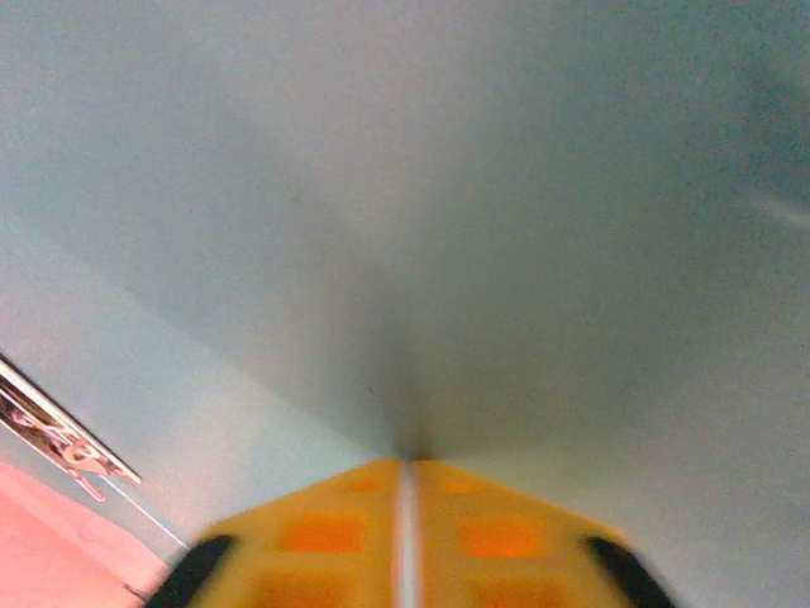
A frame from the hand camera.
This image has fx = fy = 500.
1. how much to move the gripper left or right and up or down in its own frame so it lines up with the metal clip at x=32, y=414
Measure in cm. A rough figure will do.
15 centimetres left, 5 centimetres down
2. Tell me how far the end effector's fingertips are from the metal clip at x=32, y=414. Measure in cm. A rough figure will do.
17 centimetres
